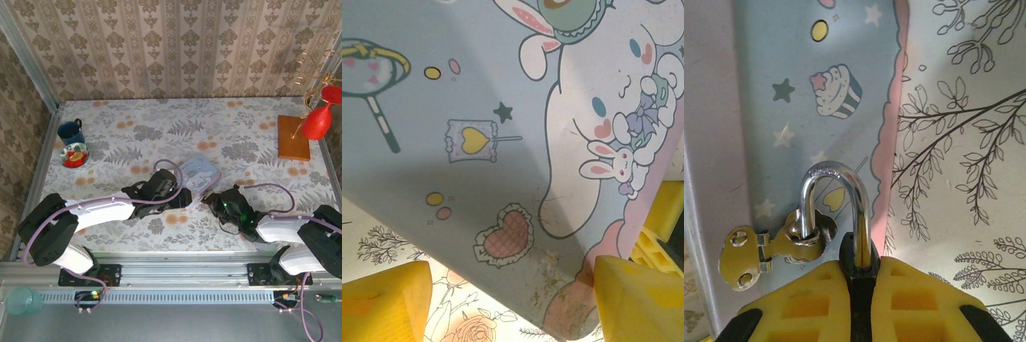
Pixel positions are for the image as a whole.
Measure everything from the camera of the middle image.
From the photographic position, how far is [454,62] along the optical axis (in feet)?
0.237

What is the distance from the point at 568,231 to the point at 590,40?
6.7 cm

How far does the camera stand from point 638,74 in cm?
11.1

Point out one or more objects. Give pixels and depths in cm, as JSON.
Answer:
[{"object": "tin box", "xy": [489, 106], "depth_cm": 7.8}]

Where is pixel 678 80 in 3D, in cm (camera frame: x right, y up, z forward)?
(7.5, 4.1, 12.6)

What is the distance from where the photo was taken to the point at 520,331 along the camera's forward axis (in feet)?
0.540

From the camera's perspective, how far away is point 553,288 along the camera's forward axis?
0.296 feet

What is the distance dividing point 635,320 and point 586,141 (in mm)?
55

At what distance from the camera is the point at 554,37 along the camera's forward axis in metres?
0.090

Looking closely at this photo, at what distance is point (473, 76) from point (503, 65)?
1.1 centimetres

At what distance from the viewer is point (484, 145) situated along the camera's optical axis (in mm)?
77

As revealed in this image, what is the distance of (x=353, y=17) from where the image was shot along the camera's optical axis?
0.060 m

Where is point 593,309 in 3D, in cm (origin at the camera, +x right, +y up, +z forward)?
(2.9, -5.0, 9.9)

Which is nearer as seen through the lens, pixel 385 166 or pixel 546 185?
pixel 385 166

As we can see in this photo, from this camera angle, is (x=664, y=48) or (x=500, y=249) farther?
(x=664, y=48)

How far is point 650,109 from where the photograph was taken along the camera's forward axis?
115mm

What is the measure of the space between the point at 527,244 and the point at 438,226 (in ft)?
0.092

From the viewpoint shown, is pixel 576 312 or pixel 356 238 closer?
pixel 576 312
